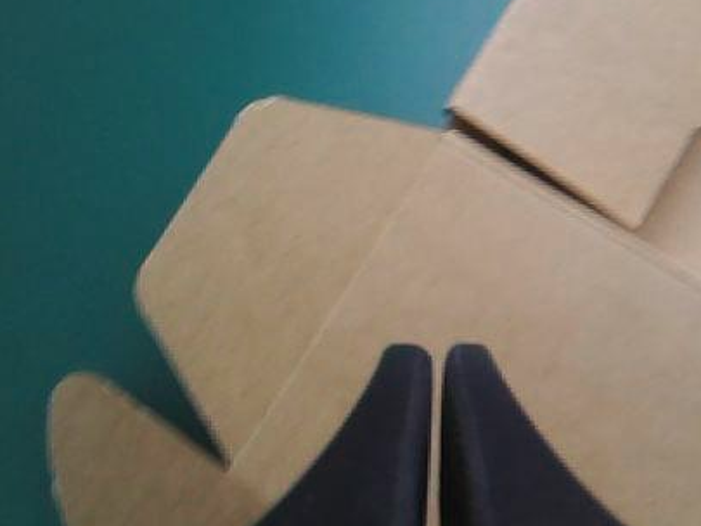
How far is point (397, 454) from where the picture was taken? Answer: 91 mm
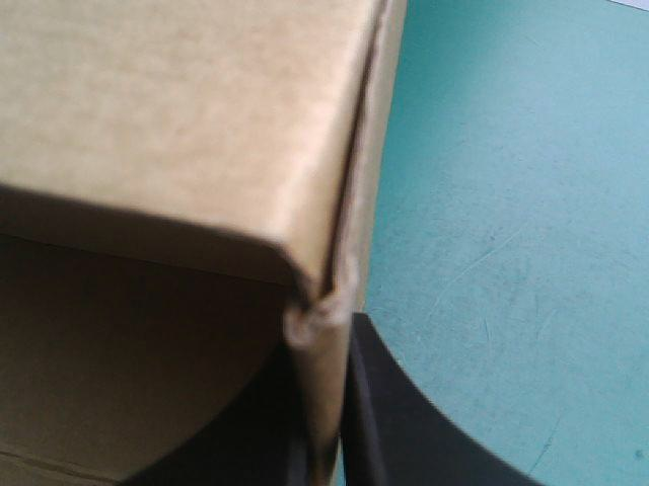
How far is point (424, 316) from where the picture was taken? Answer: 251 mm
